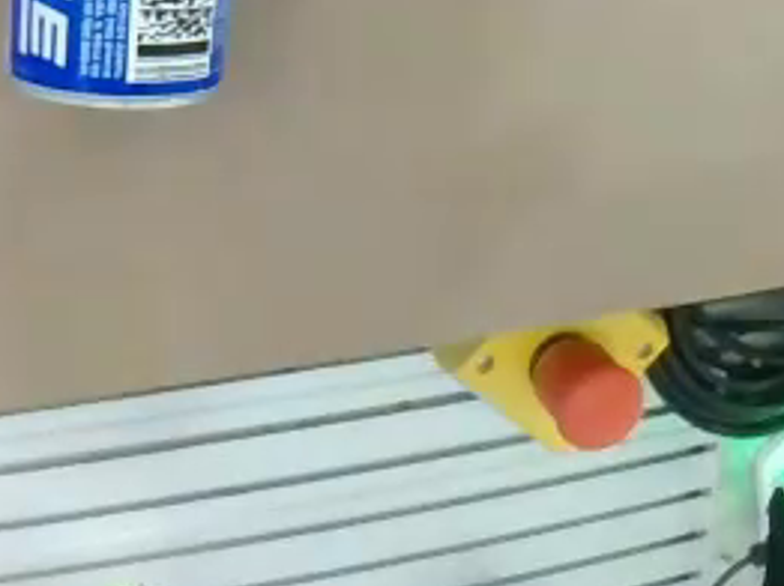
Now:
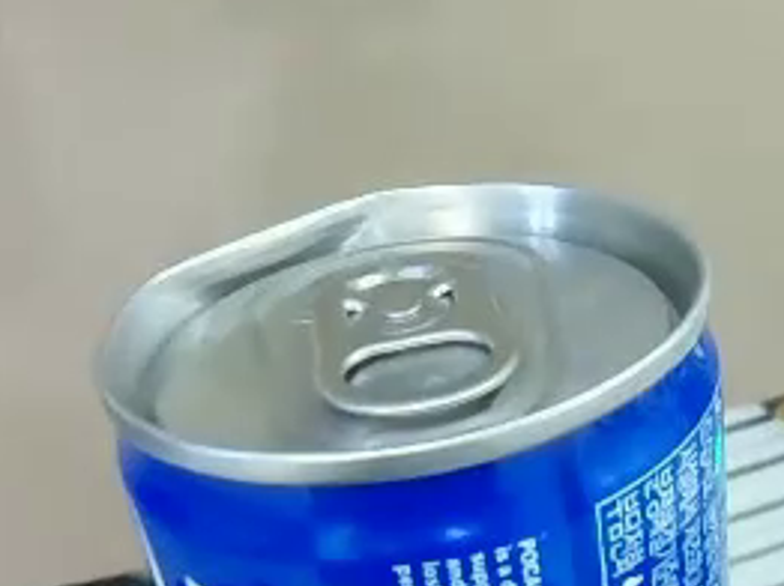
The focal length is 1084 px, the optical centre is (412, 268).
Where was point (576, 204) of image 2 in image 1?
moved
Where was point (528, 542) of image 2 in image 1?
moved
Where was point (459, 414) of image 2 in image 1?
moved
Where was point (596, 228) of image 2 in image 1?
moved
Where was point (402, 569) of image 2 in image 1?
moved
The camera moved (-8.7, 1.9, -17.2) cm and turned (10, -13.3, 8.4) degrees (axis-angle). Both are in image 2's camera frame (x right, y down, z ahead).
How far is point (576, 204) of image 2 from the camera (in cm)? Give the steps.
In image 1: it moved, so can't triangulate
Depth ≈ 11.1 cm
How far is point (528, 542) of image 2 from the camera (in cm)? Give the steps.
In image 1: it moved, so can't triangulate
Depth ≈ 8.2 cm
